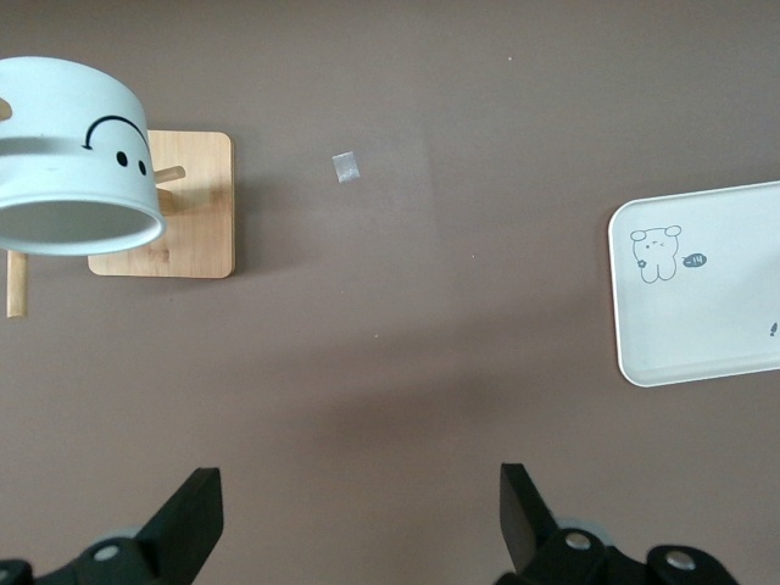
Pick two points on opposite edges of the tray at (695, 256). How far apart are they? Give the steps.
Real size ≈ 21.9 cm
Edges: (692, 193), (707, 378)
Apparent size = √((707 − 692)² + (378 − 193)²) = 186 px
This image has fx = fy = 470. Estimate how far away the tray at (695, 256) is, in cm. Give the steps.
Distance from the camera = focal length × real size / apparent size = 470 × 21.9 / 186 = 55.3 cm
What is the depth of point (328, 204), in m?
0.532
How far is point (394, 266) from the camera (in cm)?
54.1
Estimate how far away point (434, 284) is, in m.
0.544
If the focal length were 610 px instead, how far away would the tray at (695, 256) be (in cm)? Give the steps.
Distance from the camera = focal length × real size / apparent size = 610 × 21.9 / 186 = 71.8 cm
